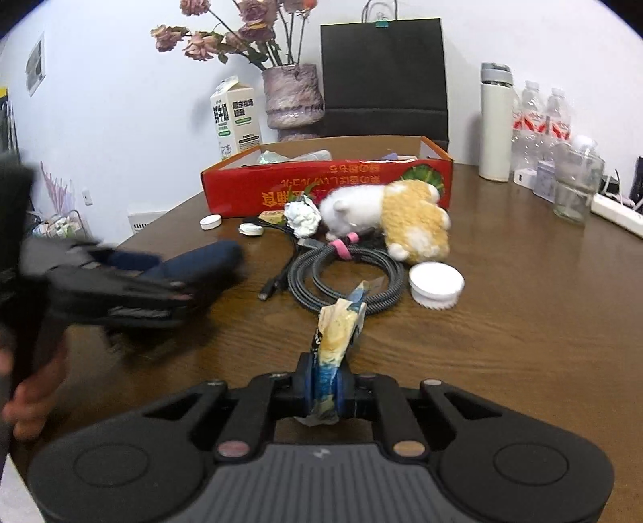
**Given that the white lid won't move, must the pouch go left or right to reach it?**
Right

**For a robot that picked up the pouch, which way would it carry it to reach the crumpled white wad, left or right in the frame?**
Right

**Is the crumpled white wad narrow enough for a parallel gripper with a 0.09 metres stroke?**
Yes

